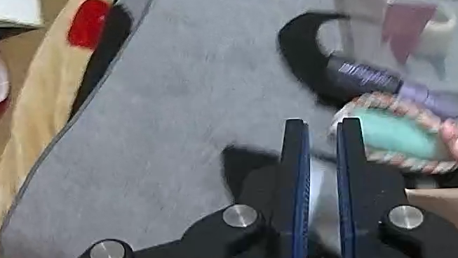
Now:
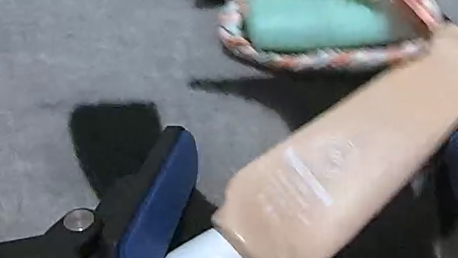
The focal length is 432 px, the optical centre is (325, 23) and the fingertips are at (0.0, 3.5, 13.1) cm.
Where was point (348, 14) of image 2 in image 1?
[412, 135]
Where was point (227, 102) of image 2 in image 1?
[324, 167]
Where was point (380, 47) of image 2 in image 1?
[426, 160]
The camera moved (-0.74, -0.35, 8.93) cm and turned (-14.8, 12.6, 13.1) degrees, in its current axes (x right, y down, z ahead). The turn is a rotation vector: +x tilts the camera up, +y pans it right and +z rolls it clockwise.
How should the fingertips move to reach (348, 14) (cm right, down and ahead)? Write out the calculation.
In image 1: (412, 135)
Lens distortion: too large to triangulate
Estimated depth: about 14.4 cm
Right of the camera = (x - centre x) * depth / focal length = (348 - 325) * 14.4 / 432 = 0.8 cm
Down from the camera = (y - centre y) * depth / focal length = (14 - 23) * 14.4 / 432 = -0.3 cm
From the fingertips = (right, down, depth) - fingertips = (0.8, -0.3, 14.4) - (0.0, 3.5, 13.1) = (0.8, -3.8, 1.3) cm
If I closed now, would that point be between the fingertips? no
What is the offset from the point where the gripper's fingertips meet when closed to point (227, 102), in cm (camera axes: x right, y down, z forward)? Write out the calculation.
In image 1: (324, 167)
Lens distortion: too large to triangulate
Estimated depth: about 13.3 cm
Right of the camera = (x - centre x) * depth / focal length = (227 - 325) * 13.3 / 432 = -3.0 cm
Down from the camera = (y - centre y) * depth / focal length = (102 - 23) * 13.3 / 432 = 2.4 cm
From the fingertips = (right, down, depth) - fingertips = (-3.0, 2.4, 13.3) - (0.0, 3.5, 13.1) = (-3.0, -1.1, 0.2) cm
If I closed now, would that point be between the fingertips? maybe
